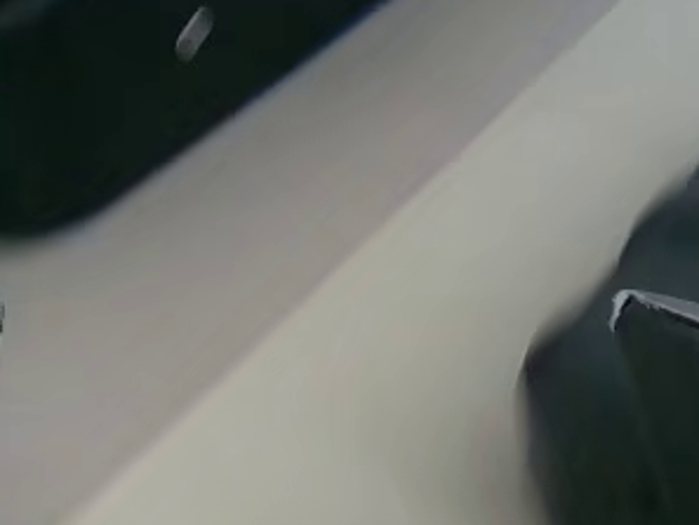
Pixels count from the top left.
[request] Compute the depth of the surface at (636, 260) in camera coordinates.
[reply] 251 millimetres
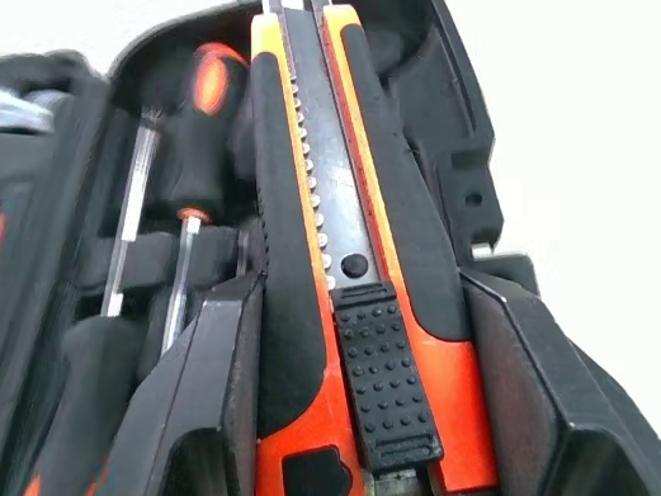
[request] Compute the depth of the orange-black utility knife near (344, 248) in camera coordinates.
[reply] 103 millimetres
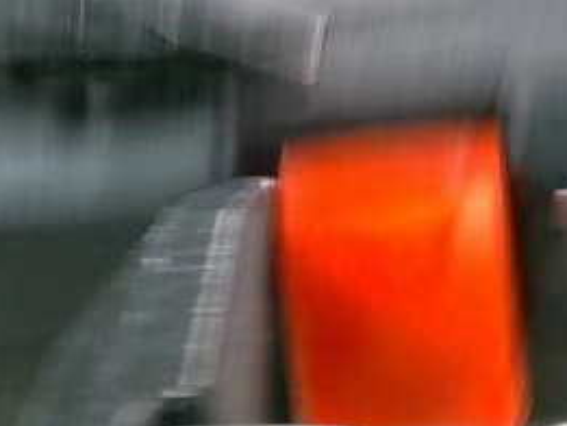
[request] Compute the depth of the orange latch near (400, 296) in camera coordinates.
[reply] 104 millimetres
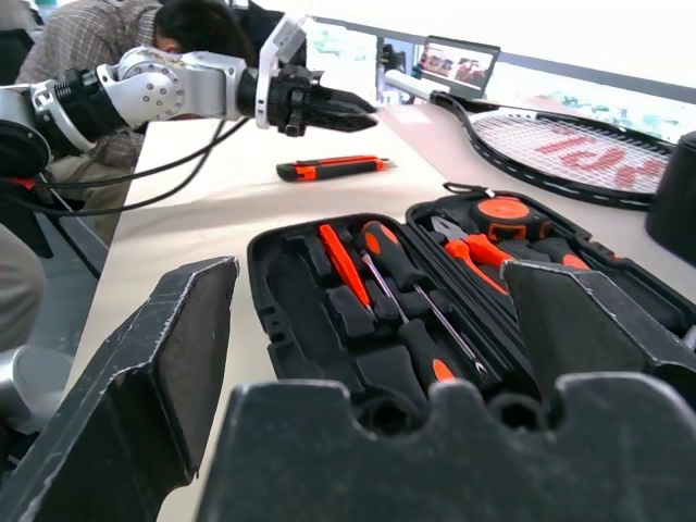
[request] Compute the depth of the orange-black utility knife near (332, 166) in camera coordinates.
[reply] 533 millimetres
